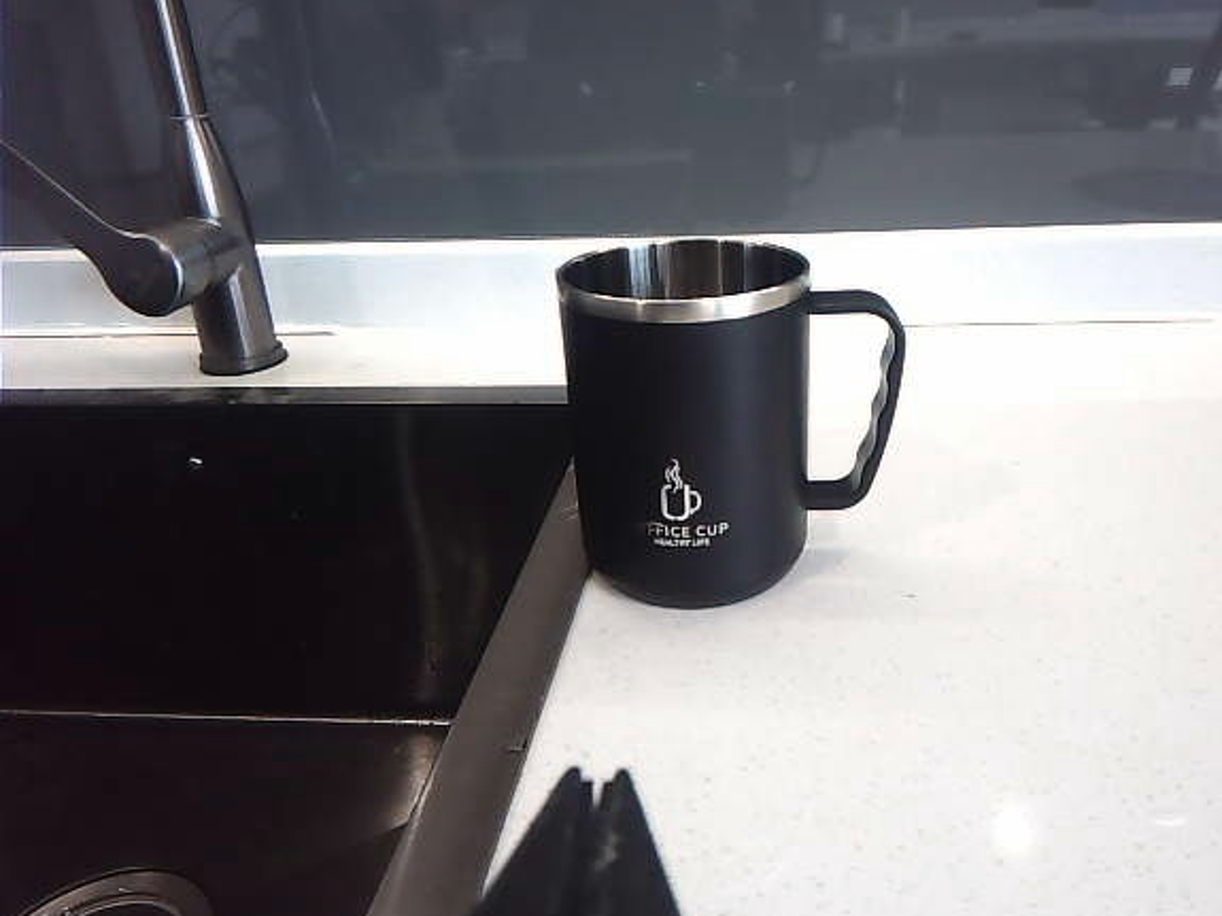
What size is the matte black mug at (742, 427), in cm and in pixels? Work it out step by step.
True size ≈ 12.4 cm
Edge pixels: (724, 240), (758, 592)
Size in the image = sqrt((758 - 724)^2 + (592 - 240)^2) = 354 px
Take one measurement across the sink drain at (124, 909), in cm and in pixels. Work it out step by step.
True size ≈ 9.0 cm
Edge pixels: (30, 909), (209, 909)
Size in the image = 209 - 30 = 179 px
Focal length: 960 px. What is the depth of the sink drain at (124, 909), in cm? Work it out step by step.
Distance from the camera = focal length * true size / size in the image = 960 * 9.0 / 179 = 48.3 cm
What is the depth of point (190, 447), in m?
0.52
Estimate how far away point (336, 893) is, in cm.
46.8
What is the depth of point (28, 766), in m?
0.56
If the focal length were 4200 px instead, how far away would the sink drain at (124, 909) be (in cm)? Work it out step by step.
Distance from the camera = focal length * true size / size in the image = 4200 * 9.0 / 179 = 211.2 cm
